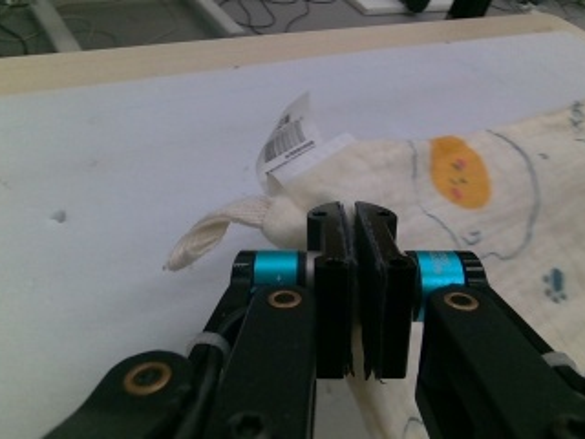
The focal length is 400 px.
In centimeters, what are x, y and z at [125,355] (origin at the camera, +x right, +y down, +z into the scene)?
(-5.6, 4.6, 13.6)

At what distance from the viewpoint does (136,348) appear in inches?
5.43

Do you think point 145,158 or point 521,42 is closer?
point 145,158

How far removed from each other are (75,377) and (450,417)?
0.381ft

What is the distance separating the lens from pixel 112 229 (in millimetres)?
168

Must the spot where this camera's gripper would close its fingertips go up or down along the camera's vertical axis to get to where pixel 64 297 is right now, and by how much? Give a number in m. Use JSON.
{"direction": "down", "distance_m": 0.021}

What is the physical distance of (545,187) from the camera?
0.634ft

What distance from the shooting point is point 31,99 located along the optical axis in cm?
21.3

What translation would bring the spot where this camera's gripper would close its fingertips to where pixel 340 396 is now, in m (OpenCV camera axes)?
(0.002, 0.054, 0.024)

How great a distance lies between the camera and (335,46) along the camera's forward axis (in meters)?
0.31

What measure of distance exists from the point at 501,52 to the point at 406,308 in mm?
370

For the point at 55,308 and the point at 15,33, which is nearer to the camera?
the point at 55,308

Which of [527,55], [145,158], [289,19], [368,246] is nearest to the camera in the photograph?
[368,246]

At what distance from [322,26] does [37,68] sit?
1826 mm

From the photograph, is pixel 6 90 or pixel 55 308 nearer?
pixel 55 308

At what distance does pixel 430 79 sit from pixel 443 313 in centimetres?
27.3

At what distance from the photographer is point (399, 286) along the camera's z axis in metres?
0.08

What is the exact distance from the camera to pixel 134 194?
0.596 feet

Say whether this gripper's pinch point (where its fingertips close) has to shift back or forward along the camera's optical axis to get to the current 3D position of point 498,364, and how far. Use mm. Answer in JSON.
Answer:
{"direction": "back", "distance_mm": 58}

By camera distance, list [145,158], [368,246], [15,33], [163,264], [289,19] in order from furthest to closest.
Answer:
1. [289,19]
2. [15,33]
3. [145,158]
4. [163,264]
5. [368,246]

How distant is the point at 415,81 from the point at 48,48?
1.48 m

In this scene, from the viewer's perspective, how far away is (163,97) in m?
0.23

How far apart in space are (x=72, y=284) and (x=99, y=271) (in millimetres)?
10

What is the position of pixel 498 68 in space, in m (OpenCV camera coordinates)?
(0.177, -0.130, 0.332)

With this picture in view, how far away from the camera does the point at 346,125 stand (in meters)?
0.24

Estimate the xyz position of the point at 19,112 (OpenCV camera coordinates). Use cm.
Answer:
(-13.8, -5.4, 20.6)

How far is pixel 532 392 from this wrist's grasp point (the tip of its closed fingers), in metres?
0.07
